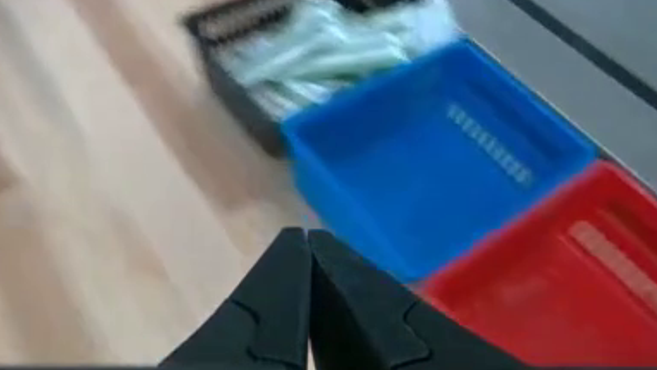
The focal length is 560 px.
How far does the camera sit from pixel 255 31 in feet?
1.27

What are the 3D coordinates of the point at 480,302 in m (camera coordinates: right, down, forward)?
(0.085, 0.066, 0.337)

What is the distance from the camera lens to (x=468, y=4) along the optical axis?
197.3 cm

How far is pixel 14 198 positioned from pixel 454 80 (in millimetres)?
294

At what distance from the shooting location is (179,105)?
1.239 feet

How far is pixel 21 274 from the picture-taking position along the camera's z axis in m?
0.29

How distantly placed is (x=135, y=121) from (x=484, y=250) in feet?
0.76

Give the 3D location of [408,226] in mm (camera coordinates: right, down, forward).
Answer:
(48, 25, 357)

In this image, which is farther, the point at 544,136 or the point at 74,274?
the point at 544,136

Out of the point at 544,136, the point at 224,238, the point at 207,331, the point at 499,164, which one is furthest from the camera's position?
the point at 499,164

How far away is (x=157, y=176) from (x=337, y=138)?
11.6cm

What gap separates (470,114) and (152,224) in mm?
225

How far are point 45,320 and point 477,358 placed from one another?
0.910 ft

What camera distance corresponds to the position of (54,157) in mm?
334

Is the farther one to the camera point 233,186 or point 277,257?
point 233,186

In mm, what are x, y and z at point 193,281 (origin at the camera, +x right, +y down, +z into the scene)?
(-76, 54, 310)

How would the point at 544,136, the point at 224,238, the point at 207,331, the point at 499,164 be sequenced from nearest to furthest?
the point at 207,331
the point at 224,238
the point at 544,136
the point at 499,164

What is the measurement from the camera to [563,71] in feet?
6.12

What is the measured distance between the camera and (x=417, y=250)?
0.35m

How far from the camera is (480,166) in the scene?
39.5 cm

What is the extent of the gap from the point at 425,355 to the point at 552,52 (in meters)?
2.03

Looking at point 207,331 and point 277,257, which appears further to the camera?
point 277,257

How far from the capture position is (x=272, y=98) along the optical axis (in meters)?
0.34
